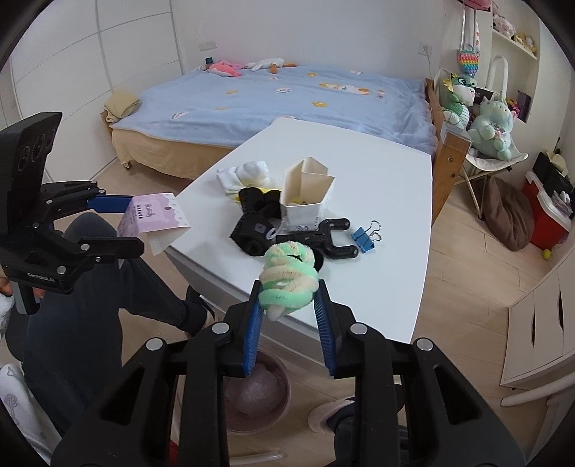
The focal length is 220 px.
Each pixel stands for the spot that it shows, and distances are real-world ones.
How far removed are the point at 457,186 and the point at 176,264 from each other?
1.42 m

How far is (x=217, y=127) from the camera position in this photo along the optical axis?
643 millimetres

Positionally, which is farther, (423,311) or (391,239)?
(423,311)

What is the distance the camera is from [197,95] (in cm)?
101.1

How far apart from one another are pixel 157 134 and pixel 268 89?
1.940 ft

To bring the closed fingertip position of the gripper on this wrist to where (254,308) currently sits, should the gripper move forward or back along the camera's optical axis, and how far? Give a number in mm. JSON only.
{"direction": "back", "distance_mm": 35}

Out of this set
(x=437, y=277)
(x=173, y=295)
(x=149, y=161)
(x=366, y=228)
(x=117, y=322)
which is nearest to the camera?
(x=366, y=228)

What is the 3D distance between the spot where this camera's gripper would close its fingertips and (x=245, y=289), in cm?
8.7

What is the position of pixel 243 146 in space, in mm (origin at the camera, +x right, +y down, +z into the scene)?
(-83, -163, 388)

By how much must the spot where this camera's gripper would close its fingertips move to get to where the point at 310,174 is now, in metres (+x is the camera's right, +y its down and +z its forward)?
(0.020, -0.090, 0.070)

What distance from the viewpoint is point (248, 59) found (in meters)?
1.44

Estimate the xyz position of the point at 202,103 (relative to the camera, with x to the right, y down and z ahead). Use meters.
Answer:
(-0.399, -0.605, 0.852)

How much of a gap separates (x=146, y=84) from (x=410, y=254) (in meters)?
2.47

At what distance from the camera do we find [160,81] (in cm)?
158.8

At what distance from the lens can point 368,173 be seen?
0.31 metres

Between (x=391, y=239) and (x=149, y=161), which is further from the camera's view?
(x=149, y=161)

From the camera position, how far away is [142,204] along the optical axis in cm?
16.8

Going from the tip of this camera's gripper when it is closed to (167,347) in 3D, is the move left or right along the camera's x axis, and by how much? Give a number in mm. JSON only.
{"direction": "left", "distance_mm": 46}

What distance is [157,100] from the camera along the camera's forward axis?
1.01 meters

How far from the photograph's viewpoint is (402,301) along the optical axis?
0.18 metres

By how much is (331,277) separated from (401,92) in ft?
4.05

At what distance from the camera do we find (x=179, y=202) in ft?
0.96

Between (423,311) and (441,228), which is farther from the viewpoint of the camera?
(441,228)

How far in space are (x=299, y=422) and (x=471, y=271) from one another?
0.87 meters

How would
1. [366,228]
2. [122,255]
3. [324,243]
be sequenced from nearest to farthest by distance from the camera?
[122,255] → [324,243] → [366,228]

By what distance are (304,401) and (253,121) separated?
833mm

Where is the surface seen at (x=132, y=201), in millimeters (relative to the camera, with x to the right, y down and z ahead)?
(-148, -29, 170)
